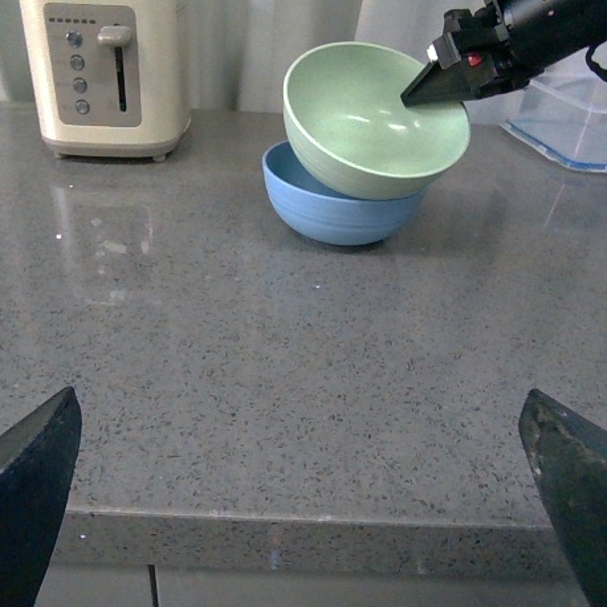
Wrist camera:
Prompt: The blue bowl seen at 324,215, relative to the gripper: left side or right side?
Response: right

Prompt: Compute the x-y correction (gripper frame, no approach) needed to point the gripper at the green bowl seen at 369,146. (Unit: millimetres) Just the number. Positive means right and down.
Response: [+95, +43]

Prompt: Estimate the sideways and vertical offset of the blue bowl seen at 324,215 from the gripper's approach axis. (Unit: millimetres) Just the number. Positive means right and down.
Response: [+48, +72]

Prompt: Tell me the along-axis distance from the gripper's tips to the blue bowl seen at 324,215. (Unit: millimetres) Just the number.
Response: 287

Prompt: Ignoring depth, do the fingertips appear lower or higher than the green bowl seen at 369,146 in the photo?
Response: lower

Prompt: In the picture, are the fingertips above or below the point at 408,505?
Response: above

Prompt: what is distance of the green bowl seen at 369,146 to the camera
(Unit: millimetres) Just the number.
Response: 443

